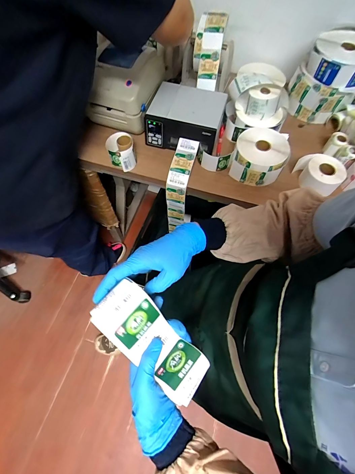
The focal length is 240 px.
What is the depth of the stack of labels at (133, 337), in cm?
32.3
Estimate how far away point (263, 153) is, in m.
0.683
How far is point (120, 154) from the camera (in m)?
0.701
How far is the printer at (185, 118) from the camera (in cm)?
76.7
